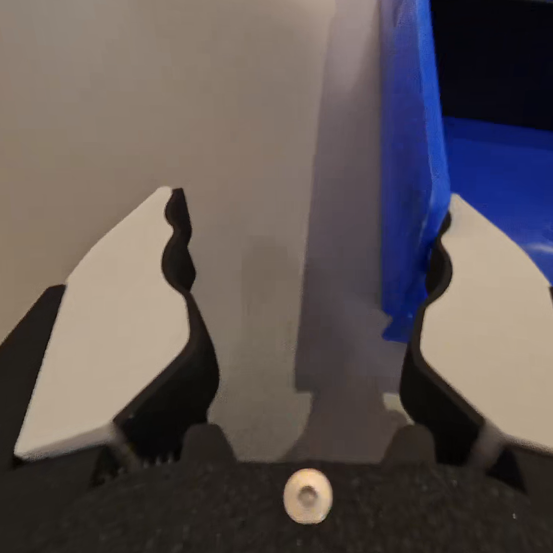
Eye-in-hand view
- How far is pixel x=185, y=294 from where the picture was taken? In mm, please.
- 89 mm
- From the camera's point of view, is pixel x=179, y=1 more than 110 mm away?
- yes
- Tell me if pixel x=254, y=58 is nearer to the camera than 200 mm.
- no
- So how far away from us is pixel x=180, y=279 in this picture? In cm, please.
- 9.9 cm
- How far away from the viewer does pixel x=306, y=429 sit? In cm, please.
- 16.6 cm
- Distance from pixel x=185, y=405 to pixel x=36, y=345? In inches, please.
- 1.2 in
